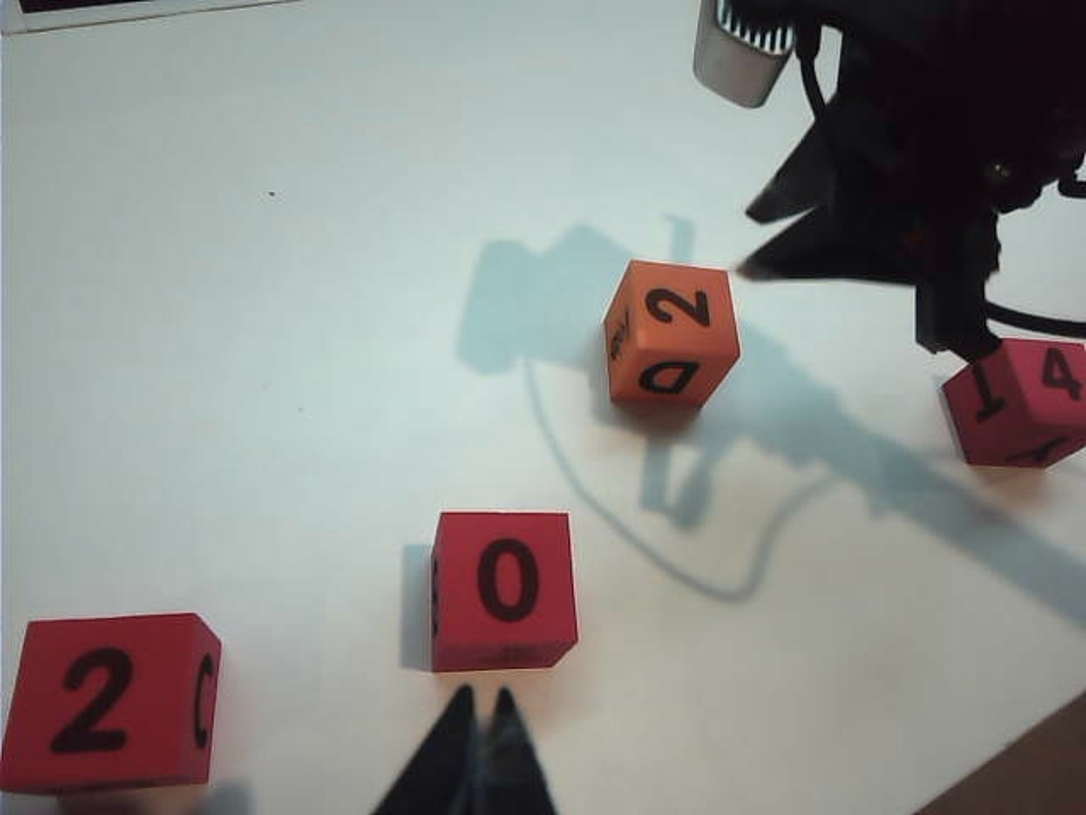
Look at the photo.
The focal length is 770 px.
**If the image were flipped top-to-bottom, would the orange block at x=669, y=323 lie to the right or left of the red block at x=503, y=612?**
right

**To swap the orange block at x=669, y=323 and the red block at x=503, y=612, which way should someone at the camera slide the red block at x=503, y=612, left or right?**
right

